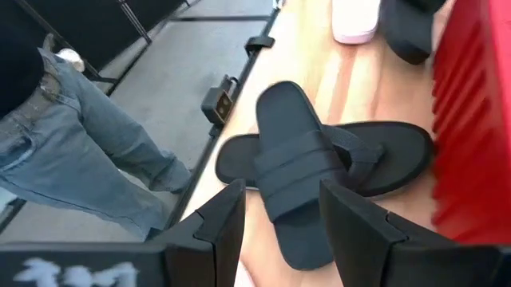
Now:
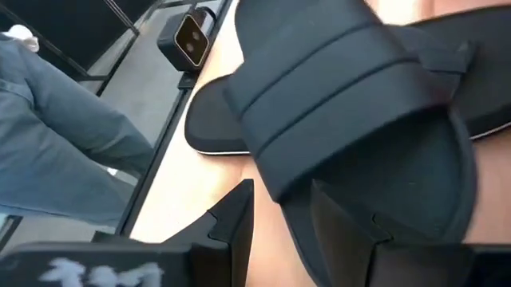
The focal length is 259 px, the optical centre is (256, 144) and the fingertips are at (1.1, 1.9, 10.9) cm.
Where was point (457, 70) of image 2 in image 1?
[372, 161]
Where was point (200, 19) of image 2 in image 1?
[228, 86]
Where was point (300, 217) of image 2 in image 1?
[287, 232]
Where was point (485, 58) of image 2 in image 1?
[390, 154]
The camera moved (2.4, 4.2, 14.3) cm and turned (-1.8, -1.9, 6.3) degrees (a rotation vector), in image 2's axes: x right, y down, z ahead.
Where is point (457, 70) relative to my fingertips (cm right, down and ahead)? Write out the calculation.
Same point in image 1: (372, 161)
Lens distortion: small
Without the rotation = (372, 161) rotated by (1.8, 1.9, -6.3) degrees = (383, 140)
Parallax in x = 383 − 457 = -74 px
Pixels from centre = 383 − 256 = 127 px
Depth = (focal length × move right − pixels from centre × move ahead) ÷ parallax = (259 × 2.4 − 127 × 14.3) ÷ (-74) = (621.6 − 1816.1) ÷ (-74) = -1194.5 ÷ (-74) = 16.1 cm
Right of the camera ≈ 12.7 cm
Down from the camera ≈ -4.7 cm
Offset = (right, down, depth) − fingertips = (12.7, -4.7, 16.1) − (1.1, 1.9, 10.9) = (11.6, -6.6, 5.2) cm
Between the fingers? no
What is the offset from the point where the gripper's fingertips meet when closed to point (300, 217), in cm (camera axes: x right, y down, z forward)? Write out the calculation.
Same point in image 1: (287, 232)
Lens distortion: small
Without the rotation = (287, 232) rotated by (1.8, 1.9, -6.3) degrees = (304, 219)
Parallax in x = 304 − 300 = 4 px, too small to triangulate
Estimated depth ≈ 11.9 cm
Right of the camera = (x − centre x) × depth ÷ focal length = (300 − 256) × 11.9 ÷ 259 = 2.0 cm
Down from the camera = (y − centre y) × depth ÷ focal length = (217 − 144) × 11.9 ÷ 259 = 3.4 cm
Offset = (right, down, depth) − fingertips = (2.0, 3.4, 11.9) − (1.1, 1.9, 10.9) = (0.9, 1.5, 1.0) cm
Between the fingers? maybe
